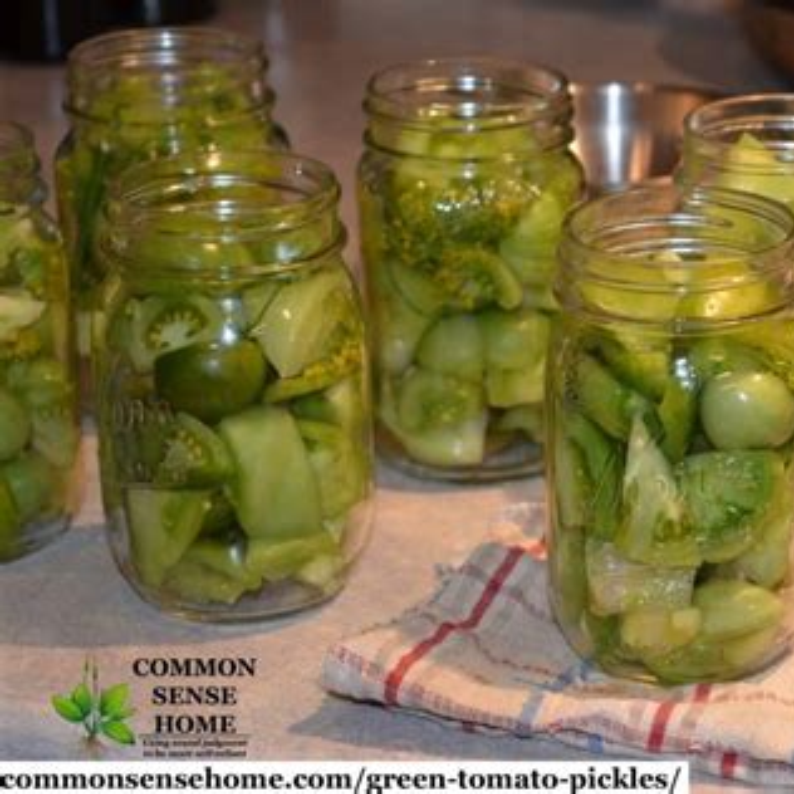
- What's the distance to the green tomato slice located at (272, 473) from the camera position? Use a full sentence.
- The depth of the green tomato slice located at (272, 473) is 1175 mm.
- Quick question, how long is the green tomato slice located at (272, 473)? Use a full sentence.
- The longest side of the green tomato slice located at (272, 473) is approximately 49 mm.
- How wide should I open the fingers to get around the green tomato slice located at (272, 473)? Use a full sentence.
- Edge to edge, the green tomato slice located at (272, 473) spans 29 mm.
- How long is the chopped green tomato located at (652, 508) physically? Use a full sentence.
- The estimated length of the chopped green tomato located at (652, 508) is 50 mm.
